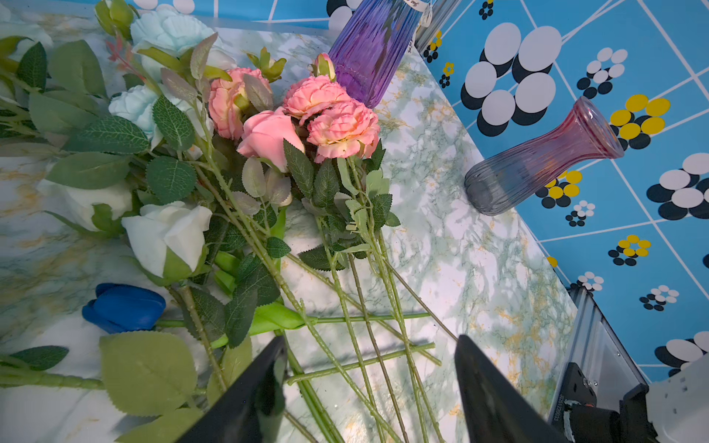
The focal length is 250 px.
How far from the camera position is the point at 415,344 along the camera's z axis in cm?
32.0

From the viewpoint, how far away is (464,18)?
24.38 inches

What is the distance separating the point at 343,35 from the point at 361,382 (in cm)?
42.6

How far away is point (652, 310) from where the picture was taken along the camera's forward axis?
1.757 ft

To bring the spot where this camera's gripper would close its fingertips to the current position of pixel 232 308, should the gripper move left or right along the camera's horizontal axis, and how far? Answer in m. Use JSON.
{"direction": "left", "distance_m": 0.106}

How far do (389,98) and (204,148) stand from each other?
0.374 m

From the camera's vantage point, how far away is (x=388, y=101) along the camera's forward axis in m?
0.495

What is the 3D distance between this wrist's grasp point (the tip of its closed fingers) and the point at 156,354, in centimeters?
18.1

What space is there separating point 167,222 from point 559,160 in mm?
496

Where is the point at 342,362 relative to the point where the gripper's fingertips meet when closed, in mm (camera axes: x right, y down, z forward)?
(-25, 105, 172)

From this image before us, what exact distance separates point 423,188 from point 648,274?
52.7 cm

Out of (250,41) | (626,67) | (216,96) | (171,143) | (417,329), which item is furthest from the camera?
(626,67)

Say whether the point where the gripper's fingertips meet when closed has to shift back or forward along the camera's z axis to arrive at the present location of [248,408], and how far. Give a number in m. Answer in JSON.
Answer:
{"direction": "back", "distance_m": 0.028}

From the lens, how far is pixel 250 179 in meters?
0.240

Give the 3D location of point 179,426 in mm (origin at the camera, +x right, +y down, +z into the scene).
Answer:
(-134, 147, 178)

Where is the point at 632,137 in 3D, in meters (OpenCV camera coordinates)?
(0.510, -0.126, 0.475)

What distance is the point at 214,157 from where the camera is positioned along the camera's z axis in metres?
0.237

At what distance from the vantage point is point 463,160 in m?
0.552

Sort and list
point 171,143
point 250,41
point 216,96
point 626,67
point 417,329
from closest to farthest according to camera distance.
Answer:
point 171,143 < point 216,96 < point 417,329 < point 250,41 < point 626,67

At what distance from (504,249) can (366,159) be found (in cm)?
37.2

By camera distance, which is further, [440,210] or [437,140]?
[437,140]

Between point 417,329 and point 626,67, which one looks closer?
point 417,329

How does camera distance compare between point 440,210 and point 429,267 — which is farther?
point 440,210

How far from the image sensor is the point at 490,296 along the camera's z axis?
42.6 cm

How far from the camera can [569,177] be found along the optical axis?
56.4 cm

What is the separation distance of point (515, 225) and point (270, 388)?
1.968ft

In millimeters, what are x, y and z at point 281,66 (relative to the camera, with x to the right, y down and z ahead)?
(-106, -167, 311)
